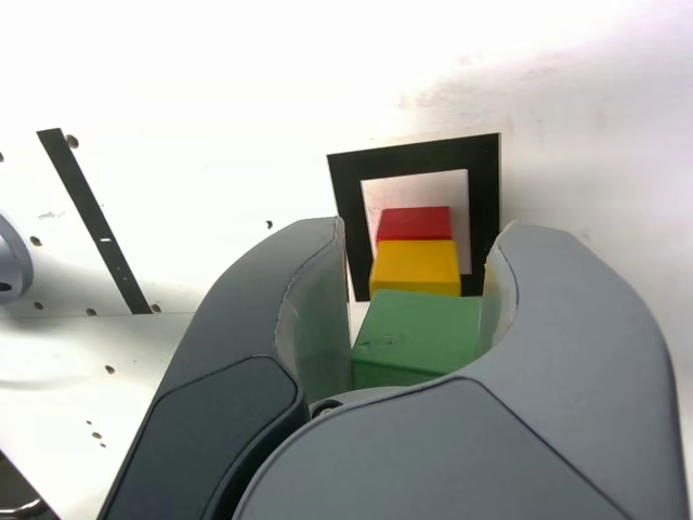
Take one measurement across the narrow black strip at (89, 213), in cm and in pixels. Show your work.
Actual size ≈ 14.8 cm
Endpoints: (48, 130), (139, 313)
Size in the image = sqrt((139 - 48)^2 + (313 - 130)^2) = 204 px
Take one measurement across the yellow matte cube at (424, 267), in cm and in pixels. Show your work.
Actual size ≈ 4.0 cm
Endpoints: (372, 269), (456, 267)
Size in the image = sqrt((456 - 372)^2 + (269 - 267)^2) = 84 px
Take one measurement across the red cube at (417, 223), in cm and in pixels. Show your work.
Actual size ≈ 3.9 cm
Endpoints: (380, 225), (451, 222)
Size in the image = sqrt((451 - 380)^2 + (225 - 222)^2) = 71 px
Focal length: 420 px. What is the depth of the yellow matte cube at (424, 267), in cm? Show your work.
Distance from the camera = focal length * actual size / size in the image = 420 * 4.0 / 84 = 20.0 cm
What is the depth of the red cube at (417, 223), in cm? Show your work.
Distance from the camera = focal length * actual size / size in the image = 420 * 3.9 / 71 = 23.1 cm
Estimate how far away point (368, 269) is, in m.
0.28
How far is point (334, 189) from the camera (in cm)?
26.0
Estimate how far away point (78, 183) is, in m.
0.29
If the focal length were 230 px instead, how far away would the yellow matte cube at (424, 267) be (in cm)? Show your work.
Distance from the camera = focal length * actual size / size in the image = 230 * 4.0 / 84 = 11.0 cm
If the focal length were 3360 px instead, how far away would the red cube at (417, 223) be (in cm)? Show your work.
Distance from the camera = focal length * actual size / size in the image = 3360 * 3.9 / 71 = 184.6 cm
